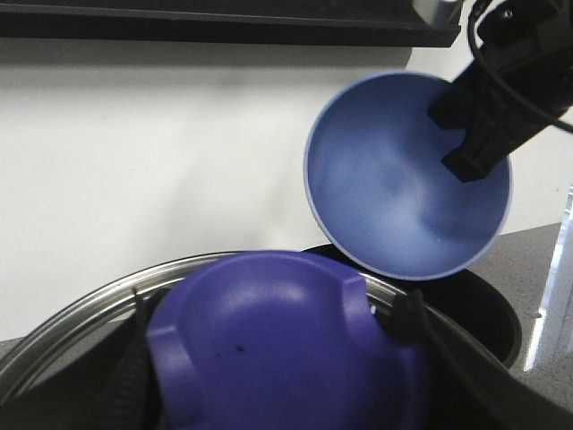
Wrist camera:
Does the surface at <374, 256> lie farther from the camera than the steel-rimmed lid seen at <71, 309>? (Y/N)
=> Y
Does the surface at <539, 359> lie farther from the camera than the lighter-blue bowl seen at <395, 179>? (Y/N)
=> Y
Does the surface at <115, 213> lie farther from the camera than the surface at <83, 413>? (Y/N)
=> Y
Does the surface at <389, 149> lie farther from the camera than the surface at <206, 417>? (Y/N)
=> Y
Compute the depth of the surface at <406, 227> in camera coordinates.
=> 0.340m
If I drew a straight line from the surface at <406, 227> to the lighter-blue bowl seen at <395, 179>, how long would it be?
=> 0.040m
